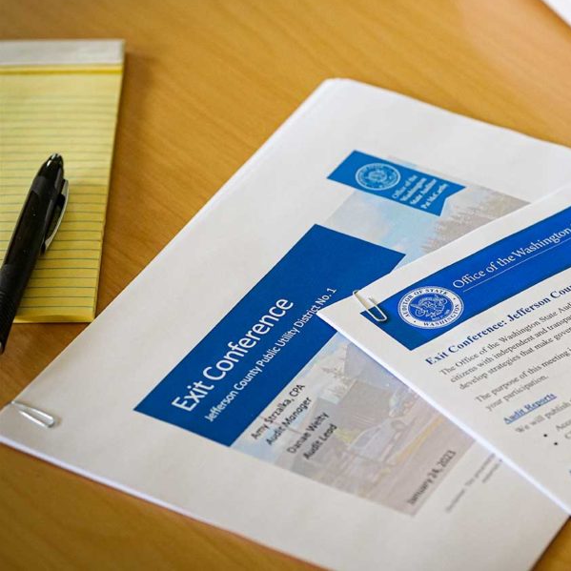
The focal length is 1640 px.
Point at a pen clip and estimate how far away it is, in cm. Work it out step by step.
Location: (55, 215)
Edges: (45, 251), (67, 180)
Size in pixels = √((67 - 45)² + (251 - 180)²) = 74 px
Real size ≈ 3.1 cm
Depth = focal length × real size / size in pixels = 1640 × 3.1 / 74 = 68.7 cm
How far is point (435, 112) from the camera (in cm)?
74.3
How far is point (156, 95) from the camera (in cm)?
75.6
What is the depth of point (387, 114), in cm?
74.1
